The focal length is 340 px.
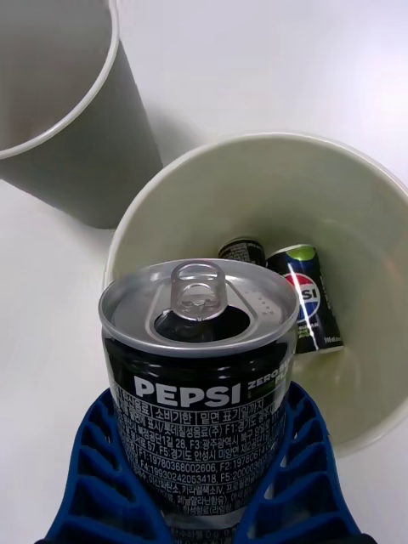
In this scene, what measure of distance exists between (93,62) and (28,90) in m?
0.090

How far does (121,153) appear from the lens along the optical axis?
0.346m

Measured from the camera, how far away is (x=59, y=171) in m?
0.309

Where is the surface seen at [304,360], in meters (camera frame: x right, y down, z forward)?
(0.111, 0.092, 0.356)

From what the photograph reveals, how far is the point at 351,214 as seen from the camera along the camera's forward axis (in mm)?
254

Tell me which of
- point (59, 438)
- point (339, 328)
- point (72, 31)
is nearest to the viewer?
point (339, 328)

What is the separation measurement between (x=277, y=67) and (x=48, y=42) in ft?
1.047

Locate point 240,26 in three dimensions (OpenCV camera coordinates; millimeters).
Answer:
(63, -396, 527)

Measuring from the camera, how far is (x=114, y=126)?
0.311 metres

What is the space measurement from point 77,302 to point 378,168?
39.8 cm

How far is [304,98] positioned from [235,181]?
1.001 feet

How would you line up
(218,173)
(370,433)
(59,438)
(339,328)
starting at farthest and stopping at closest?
(59,438) > (339,328) > (218,173) > (370,433)

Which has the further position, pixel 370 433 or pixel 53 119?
pixel 53 119

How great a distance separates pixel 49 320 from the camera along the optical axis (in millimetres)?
464

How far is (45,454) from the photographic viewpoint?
418 millimetres

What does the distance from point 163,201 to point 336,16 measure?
48.3cm

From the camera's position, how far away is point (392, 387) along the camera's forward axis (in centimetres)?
19.5

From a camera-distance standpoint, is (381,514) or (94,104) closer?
(94,104)

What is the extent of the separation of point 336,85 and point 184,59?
0.239 m

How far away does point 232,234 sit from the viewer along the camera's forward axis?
35.7cm

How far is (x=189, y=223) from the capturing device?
0.297 metres

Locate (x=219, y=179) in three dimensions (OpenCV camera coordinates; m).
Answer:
(0.015, -0.074, 0.263)

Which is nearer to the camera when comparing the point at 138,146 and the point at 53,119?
the point at 138,146
